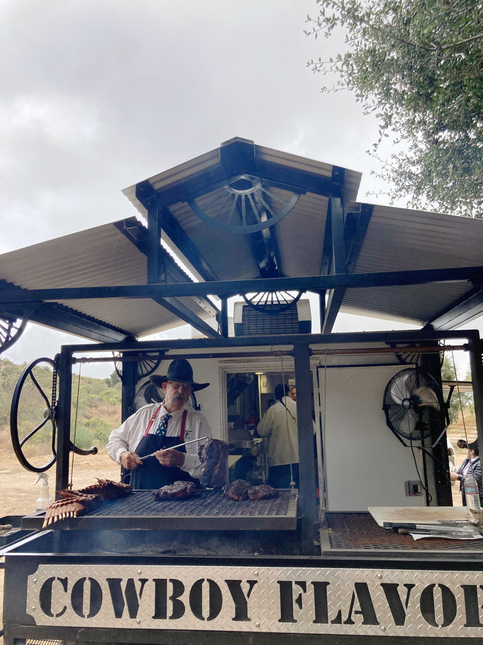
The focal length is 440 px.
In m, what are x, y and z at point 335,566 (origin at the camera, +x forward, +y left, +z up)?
(2.33, -0.49, -1.29)

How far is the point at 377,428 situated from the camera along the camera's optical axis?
646 centimetres

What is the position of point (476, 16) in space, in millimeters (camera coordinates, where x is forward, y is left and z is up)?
(7305, -3886, 5059)

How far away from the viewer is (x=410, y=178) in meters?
11.0

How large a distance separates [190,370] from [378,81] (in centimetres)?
822

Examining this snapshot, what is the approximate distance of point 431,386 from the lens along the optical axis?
5648 millimetres

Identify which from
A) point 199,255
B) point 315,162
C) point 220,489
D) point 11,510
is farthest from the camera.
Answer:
point 11,510

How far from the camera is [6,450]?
2116 cm

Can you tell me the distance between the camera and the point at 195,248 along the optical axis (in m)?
4.42

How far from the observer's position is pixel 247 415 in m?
10.8

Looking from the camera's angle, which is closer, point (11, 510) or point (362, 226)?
point (362, 226)

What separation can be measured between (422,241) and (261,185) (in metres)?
1.21

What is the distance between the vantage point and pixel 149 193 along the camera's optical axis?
3111 millimetres

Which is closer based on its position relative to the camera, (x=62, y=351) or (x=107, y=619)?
(x=107, y=619)

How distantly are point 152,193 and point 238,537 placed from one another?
2.47 meters

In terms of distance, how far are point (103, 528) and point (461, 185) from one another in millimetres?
9645

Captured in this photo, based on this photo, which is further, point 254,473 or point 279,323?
point 254,473

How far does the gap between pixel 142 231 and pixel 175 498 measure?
1.97 metres

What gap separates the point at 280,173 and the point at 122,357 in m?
2.21

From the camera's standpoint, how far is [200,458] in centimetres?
360

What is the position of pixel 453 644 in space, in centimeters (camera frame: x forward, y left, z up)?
(214, -103, -156)

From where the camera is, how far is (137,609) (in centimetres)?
234

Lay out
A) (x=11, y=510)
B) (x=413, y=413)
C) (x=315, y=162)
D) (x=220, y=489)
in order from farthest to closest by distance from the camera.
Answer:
(x=11, y=510) → (x=413, y=413) → (x=220, y=489) → (x=315, y=162)
